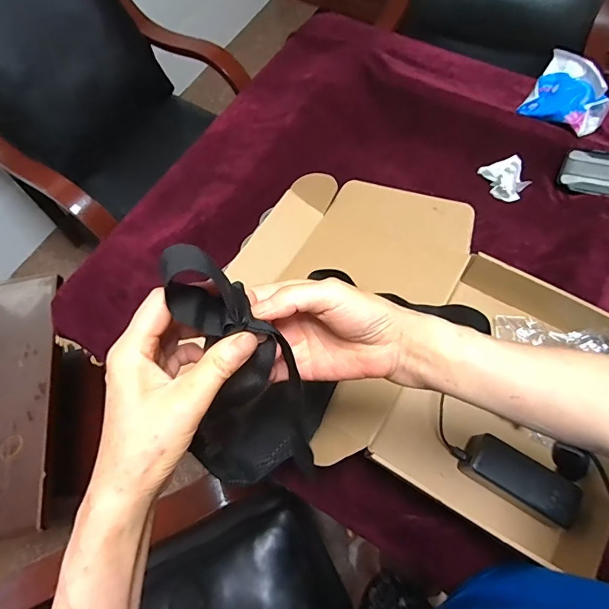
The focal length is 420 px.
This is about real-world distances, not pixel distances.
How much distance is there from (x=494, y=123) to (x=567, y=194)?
7.53 inches

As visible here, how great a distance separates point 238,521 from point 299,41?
1094mm

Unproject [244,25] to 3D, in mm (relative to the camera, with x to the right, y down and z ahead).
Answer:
(-338, -1576, 2346)

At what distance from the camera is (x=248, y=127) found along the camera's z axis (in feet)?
2.764

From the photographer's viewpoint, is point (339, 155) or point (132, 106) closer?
point (339, 155)

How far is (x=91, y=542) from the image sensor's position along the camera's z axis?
0.768ft

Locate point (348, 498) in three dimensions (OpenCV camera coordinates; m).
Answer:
(0.060, 0.263, 0.566)

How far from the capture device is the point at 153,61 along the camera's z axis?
125.4cm

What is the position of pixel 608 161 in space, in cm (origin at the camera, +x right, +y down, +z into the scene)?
(54.2, -25.6, 73.9)

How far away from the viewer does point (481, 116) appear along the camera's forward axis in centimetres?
80.9

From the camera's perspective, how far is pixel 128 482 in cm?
24.0

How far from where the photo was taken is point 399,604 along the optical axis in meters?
0.640

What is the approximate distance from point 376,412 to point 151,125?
1173 mm

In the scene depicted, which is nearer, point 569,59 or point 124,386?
point 124,386

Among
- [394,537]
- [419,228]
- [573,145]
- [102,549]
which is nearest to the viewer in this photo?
[102,549]

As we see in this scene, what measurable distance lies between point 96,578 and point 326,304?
20.8 centimetres

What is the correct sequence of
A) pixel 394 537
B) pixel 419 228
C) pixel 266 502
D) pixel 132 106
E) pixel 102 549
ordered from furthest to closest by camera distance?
pixel 132 106 → pixel 266 502 → pixel 419 228 → pixel 394 537 → pixel 102 549

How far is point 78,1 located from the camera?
105.6 centimetres

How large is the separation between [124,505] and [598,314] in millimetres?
613

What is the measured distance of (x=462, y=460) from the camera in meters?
0.557

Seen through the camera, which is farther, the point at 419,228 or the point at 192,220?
the point at 192,220

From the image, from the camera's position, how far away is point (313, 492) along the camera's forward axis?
59.2cm

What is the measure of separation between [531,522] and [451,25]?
1417 mm
